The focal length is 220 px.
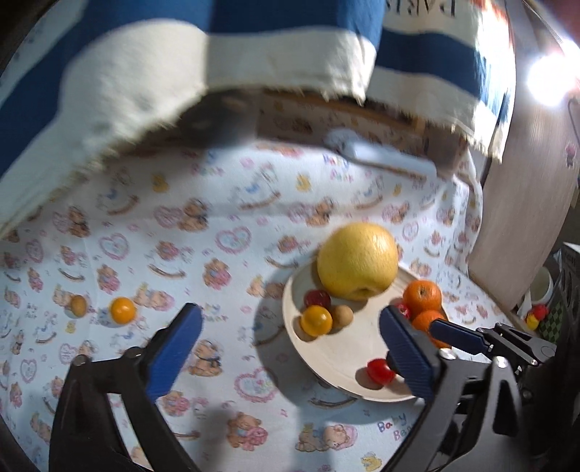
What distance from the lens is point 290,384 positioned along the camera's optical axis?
0.161 m

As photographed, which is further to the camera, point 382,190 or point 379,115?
point 379,115

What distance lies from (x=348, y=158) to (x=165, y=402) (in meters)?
0.290

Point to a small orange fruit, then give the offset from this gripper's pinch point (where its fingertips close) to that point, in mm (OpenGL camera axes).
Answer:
[123, 310], offset (-157, -31, -32)

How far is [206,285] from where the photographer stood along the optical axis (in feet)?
0.757

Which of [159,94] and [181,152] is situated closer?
[159,94]

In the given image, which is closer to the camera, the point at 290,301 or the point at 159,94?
the point at 159,94

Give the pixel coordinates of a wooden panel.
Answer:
(526, 200)

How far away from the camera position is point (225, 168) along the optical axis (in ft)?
0.588

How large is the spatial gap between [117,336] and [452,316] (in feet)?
1.394

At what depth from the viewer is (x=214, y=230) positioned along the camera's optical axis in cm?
21.3

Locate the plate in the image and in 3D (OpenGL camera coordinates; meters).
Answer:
(341, 349), at (0.050, -0.102, -0.191)

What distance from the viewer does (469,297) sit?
300mm

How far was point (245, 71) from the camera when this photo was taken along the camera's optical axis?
4.84 inches

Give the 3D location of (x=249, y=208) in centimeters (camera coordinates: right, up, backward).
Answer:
(-3.8, 3.3, -20.9)

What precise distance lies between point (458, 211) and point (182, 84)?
1.451 feet

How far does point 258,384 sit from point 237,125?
22.6 cm

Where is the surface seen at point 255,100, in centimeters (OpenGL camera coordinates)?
(-3.2, 13.3, -17.7)

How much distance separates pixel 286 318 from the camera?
7.52 inches

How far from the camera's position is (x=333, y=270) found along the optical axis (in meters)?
0.213
